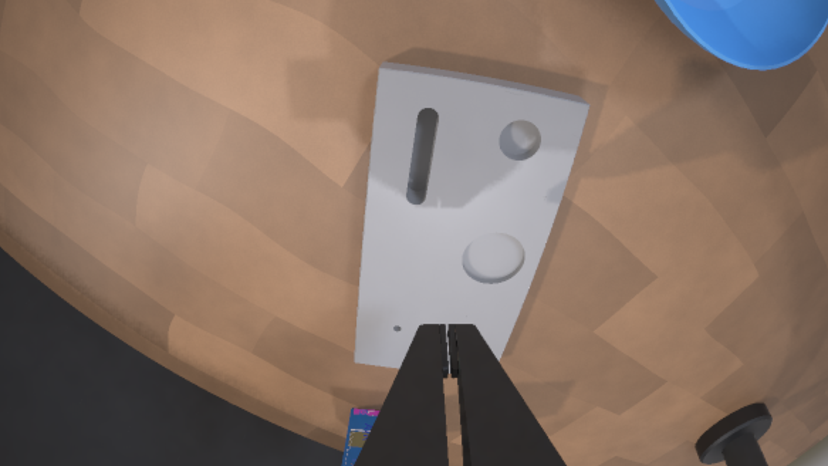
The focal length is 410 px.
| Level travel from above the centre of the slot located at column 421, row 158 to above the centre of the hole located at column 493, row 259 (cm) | 5.7 |
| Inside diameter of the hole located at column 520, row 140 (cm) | 1.7 |
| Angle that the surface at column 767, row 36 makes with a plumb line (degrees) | 26 |
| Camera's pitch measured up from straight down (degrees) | 33 |
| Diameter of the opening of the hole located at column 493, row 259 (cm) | 2.9 |
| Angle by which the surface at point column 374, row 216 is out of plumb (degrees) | 90 |
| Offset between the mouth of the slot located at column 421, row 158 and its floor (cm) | 1.2 |
